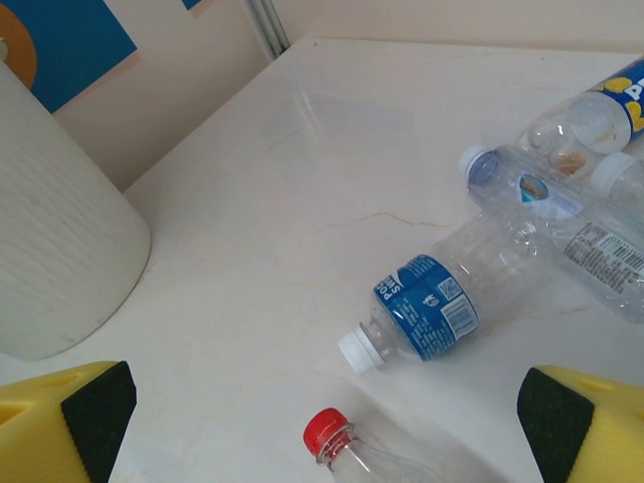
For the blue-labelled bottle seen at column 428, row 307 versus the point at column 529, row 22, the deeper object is the point at column 529, row 22.
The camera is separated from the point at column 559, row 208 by 28 cm.
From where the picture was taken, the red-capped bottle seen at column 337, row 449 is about 24 cm away.
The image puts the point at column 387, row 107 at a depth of 50 cm.
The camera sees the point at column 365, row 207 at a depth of 41 cm.
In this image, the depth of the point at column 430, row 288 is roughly 25 cm.
